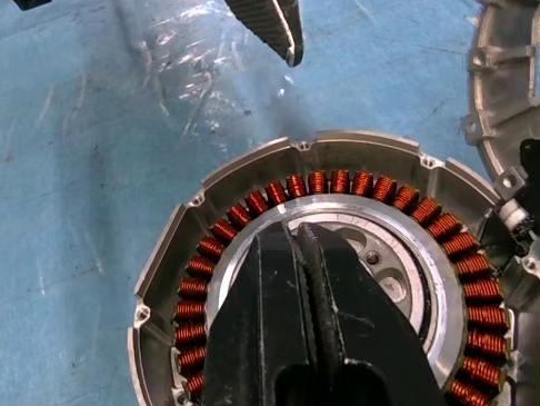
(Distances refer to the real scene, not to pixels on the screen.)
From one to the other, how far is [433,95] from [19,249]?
0.568ft

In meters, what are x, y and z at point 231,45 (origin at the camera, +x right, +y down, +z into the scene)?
(-0.019, -0.078, 0.213)

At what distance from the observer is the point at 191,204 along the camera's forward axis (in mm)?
117

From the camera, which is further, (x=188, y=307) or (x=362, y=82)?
(x=362, y=82)

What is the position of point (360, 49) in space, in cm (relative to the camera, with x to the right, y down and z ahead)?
(4.0, -6.8, 19.3)

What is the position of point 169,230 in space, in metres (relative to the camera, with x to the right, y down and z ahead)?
(-0.026, 0.007, 0.112)

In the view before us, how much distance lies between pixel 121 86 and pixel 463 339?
0.18 meters

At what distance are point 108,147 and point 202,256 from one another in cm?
10.0

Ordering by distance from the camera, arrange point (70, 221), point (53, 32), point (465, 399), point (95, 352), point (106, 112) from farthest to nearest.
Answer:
1. point (53, 32)
2. point (106, 112)
3. point (70, 221)
4. point (95, 352)
5. point (465, 399)

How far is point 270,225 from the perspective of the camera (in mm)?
105

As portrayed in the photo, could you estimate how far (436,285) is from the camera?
0.323 ft

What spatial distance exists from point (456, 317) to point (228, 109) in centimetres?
12.7

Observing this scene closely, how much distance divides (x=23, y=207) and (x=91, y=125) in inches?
1.89

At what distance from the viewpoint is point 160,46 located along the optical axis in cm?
22.3

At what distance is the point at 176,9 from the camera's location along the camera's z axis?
0.24 meters

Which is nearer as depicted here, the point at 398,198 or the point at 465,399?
the point at 465,399

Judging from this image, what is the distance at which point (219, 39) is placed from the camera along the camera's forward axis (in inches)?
8.54

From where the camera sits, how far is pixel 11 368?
5.56 inches

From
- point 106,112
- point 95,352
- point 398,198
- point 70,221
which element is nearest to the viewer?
point 398,198

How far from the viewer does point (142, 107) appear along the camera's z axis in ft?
0.66

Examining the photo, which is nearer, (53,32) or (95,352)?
(95,352)

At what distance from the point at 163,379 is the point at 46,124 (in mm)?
157

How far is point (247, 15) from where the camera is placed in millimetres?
110
